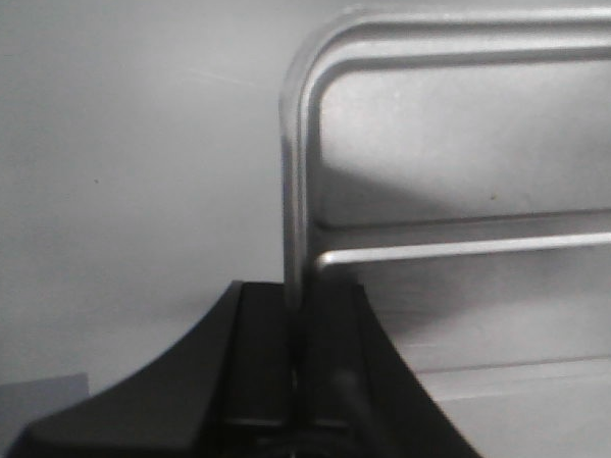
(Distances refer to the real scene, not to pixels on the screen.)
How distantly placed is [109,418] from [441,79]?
106mm

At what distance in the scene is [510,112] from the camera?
0.431ft

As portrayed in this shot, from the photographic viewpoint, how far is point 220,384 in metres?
0.07

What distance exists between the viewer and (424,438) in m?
0.07

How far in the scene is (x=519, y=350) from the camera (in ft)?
0.47

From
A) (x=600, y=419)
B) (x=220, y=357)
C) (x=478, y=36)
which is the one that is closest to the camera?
(x=220, y=357)

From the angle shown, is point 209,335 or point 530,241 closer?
point 209,335

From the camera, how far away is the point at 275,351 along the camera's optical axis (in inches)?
3.55

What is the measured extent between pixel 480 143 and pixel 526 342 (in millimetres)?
56

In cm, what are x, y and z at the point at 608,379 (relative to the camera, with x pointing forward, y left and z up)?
(15.5, -8.9, -4.5)

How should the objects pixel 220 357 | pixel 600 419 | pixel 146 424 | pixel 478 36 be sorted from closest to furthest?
pixel 146 424
pixel 220 357
pixel 478 36
pixel 600 419

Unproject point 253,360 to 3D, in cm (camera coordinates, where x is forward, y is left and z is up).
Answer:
(8.7, 0.9, -2.3)

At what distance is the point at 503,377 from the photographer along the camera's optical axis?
0.478ft

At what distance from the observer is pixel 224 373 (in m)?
0.08

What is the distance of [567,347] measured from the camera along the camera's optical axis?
0.15 m

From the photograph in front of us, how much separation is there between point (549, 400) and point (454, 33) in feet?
0.36

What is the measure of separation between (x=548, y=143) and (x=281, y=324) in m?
0.09

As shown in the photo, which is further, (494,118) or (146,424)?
(494,118)

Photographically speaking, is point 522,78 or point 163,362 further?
point 522,78

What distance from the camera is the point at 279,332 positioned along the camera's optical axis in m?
0.10

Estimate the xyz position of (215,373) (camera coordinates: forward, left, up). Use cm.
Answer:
(7.6, 1.3, -2.2)

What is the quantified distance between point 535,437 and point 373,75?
0.13 meters
